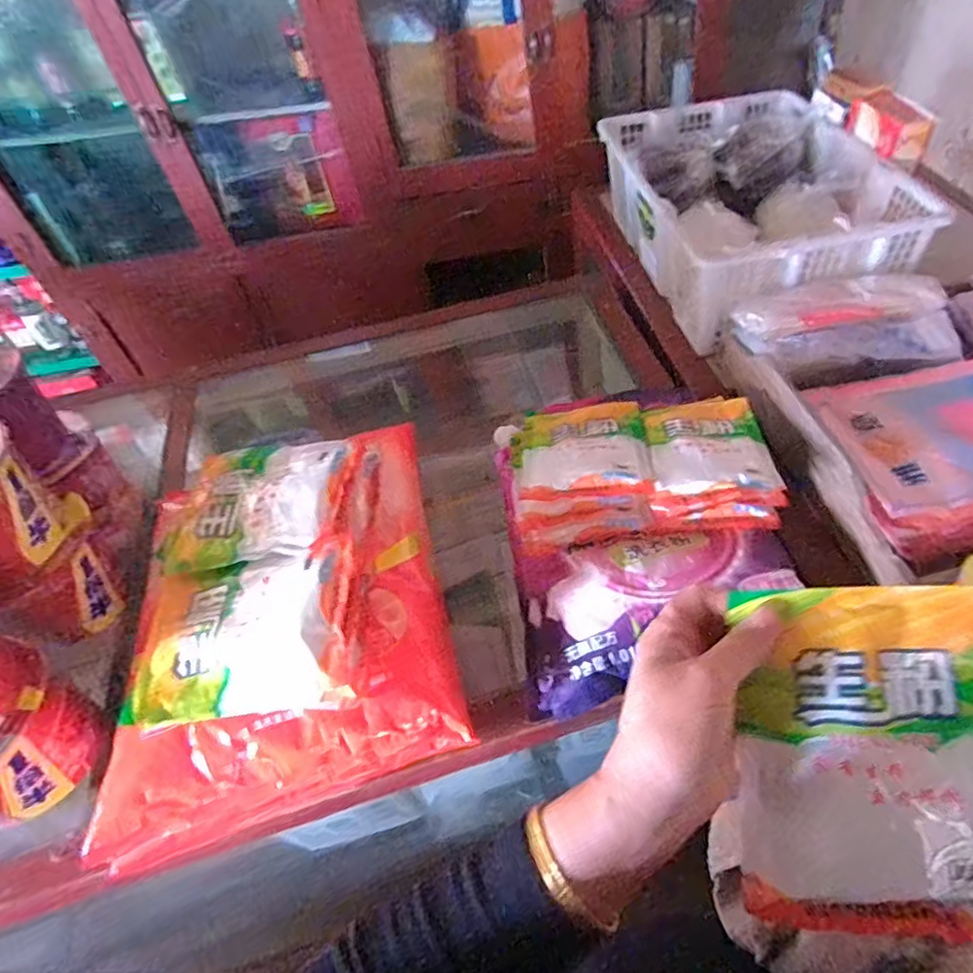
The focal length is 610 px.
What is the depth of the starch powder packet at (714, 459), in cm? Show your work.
Endpoints: (654, 484), (786, 485)
True size ~ 14.3 cm
Size in the image = sqrt((786 - 654)**2 + (485 - 484)**2) = 132 px
Distance = focal length * true size / size in the image = 610 * 14.3 / 132 = 66.1 cm
